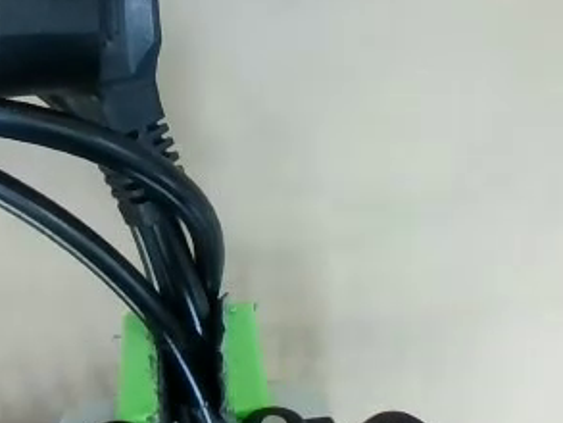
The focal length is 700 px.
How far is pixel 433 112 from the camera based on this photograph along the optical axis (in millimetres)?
259

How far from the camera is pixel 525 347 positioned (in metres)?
0.308

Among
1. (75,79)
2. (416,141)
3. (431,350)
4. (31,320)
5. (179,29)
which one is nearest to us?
(75,79)

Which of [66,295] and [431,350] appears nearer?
[66,295]

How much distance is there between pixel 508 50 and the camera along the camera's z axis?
25.1 centimetres

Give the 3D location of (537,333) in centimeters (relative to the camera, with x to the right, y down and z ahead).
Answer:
(11.9, 5.6, 30.6)

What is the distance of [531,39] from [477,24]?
0.023 metres

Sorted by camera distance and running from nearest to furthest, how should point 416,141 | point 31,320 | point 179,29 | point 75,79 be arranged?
point 75,79, point 179,29, point 416,141, point 31,320

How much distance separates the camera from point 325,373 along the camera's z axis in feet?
1.001

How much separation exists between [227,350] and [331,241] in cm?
15.2

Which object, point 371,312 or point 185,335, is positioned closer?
point 185,335

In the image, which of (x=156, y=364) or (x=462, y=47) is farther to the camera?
(x=462, y=47)

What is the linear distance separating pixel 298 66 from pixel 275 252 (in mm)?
75

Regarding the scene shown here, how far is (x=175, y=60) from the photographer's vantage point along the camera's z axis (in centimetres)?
24.4

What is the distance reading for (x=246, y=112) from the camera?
254 mm

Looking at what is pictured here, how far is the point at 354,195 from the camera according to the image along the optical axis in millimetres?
270

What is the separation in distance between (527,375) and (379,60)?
170 mm

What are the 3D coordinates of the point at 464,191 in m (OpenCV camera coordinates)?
(0.073, -0.008, 0.273)

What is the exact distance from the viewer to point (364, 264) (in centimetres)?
28.3

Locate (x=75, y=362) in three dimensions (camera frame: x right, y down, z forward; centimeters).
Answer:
(-9.0, 6.7, 29.4)

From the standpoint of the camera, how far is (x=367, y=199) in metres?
0.272

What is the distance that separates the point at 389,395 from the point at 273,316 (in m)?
0.070

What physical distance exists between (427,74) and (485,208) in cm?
6.2
